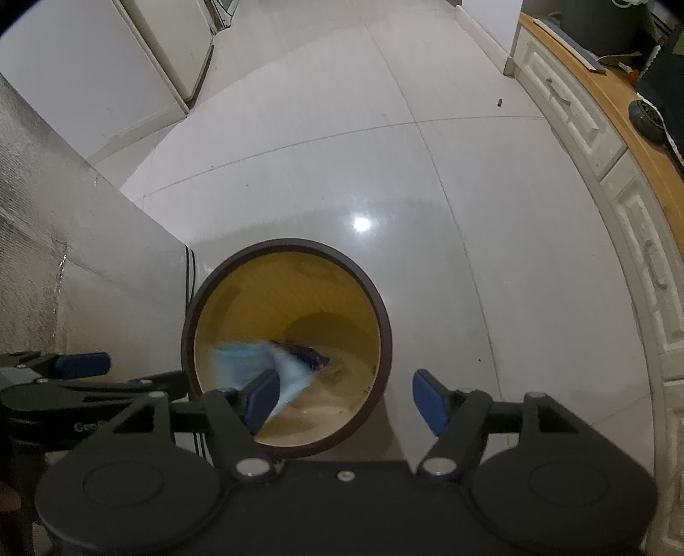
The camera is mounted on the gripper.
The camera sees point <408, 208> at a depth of 65cm.
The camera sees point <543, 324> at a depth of 55cm.
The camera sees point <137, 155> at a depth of 82cm.
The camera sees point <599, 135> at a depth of 49cm.
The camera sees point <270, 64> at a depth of 87cm.
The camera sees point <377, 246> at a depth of 63cm.
